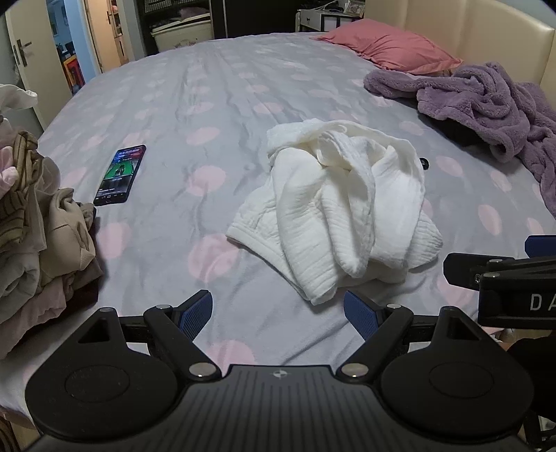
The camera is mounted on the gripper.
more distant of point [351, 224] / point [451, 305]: point [451, 305]
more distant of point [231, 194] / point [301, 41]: point [301, 41]
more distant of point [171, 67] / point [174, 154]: point [171, 67]
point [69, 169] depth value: 482mm
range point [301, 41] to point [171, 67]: 716mm
